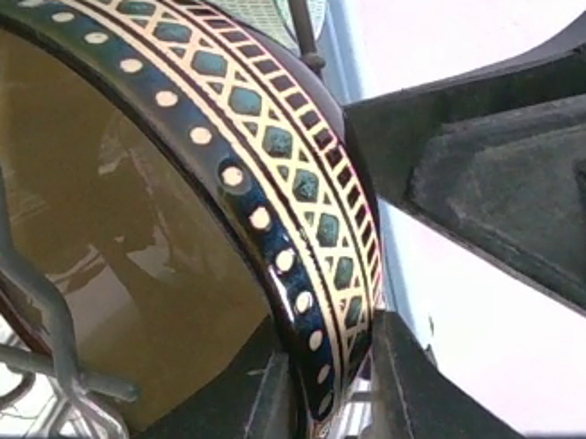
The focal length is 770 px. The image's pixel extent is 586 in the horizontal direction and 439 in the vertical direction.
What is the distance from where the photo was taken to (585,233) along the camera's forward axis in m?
0.146

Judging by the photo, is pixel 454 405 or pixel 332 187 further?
pixel 332 187

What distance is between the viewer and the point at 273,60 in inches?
5.12

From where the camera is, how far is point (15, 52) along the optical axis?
0.140 metres

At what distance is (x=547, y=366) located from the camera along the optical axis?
2.512 feet

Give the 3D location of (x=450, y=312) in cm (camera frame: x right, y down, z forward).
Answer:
(15.8, 9.3, 75.7)

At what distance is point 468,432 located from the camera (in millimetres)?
84

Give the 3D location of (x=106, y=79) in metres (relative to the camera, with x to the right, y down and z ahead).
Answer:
(-0.026, -0.020, 0.112)

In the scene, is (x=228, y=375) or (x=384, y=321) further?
(x=384, y=321)

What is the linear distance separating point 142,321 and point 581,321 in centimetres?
64.4

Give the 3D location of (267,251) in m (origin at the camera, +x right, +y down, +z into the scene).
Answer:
(-0.003, 0.005, 0.114)

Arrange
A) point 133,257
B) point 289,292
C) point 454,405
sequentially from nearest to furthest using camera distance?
1. point 454,405
2. point 289,292
3. point 133,257

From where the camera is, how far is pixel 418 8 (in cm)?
62.3

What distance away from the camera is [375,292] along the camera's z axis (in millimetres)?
135

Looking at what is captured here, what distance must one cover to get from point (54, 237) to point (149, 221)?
0.078ft

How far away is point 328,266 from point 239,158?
0.074ft

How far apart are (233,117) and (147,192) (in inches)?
2.05

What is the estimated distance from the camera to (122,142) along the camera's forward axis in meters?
0.158

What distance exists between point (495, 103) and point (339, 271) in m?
0.084

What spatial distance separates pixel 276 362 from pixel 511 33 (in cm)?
56.5

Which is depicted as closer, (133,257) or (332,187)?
(332,187)

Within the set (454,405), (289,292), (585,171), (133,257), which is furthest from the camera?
(133,257)

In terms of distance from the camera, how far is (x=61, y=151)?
16.3 cm
